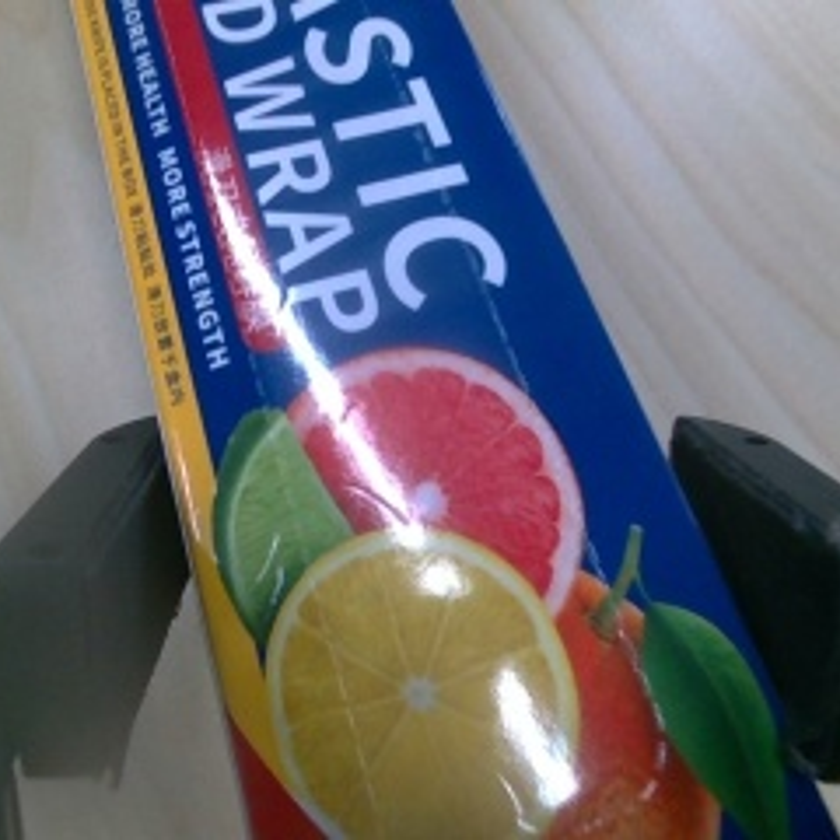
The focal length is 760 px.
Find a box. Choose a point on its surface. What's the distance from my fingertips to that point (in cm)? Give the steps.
Where the fingertips would meet: pixel (415, 463), depth ≈ 11.2 cm
Box: pixel (425, 488), depth ≈ 7.0 cm
Forward = object depth - fingertip depth = 7.0 - 11.2 = -4.2 cm
Right of the fingertips ≈ -0.2 cm
Down from the fingertips ≈ 0.0 cm
Total distance = √(forward² + right² + down²) = √((-4.2)² + (-0.2)² + 0.0²) = 4.2 cm
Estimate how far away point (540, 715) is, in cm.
6.3
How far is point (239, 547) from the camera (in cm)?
7.0
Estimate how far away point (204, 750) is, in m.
0.118
